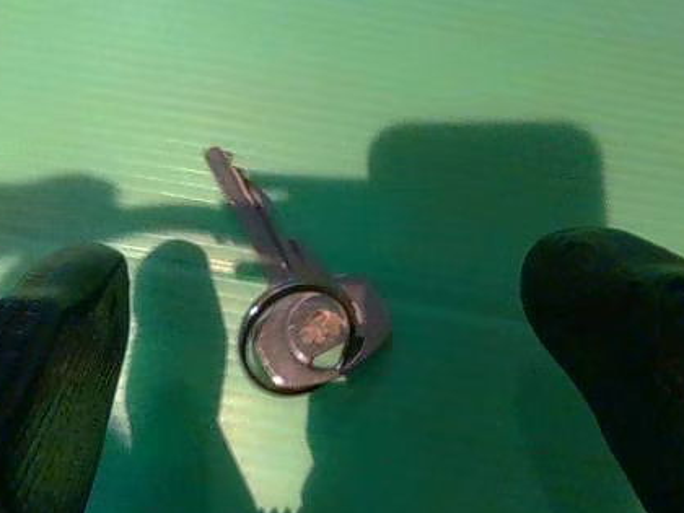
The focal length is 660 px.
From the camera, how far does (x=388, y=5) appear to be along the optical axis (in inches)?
5.44

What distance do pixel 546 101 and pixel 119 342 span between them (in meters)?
0.10

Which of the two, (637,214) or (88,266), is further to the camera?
(637,214)

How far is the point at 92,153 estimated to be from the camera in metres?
0.13

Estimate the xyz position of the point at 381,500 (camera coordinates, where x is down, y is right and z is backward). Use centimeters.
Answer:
(4.4, 0.7, -12.2)

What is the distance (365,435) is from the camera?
124 millimetres

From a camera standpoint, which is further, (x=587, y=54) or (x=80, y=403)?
(x=587, y=54)

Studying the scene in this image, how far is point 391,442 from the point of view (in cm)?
12.4

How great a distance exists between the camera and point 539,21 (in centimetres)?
14.0

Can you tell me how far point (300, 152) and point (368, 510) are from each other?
6.8 cm

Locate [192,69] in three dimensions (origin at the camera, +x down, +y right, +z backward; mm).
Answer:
(-38, -31, -132)

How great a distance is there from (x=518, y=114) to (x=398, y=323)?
4.9 cm

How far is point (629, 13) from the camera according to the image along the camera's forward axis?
0.14 m

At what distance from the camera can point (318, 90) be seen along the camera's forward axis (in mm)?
134

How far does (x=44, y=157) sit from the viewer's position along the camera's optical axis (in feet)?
0.42

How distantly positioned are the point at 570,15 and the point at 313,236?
0.07 meters

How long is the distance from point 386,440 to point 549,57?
84 millimetres

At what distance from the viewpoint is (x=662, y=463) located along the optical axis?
0.08 meters

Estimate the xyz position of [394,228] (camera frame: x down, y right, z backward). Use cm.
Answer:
(-0.5, 1.0, -13.2)

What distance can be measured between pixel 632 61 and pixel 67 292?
4.80 inches

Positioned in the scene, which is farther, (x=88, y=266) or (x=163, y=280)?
(x=163, y=280)
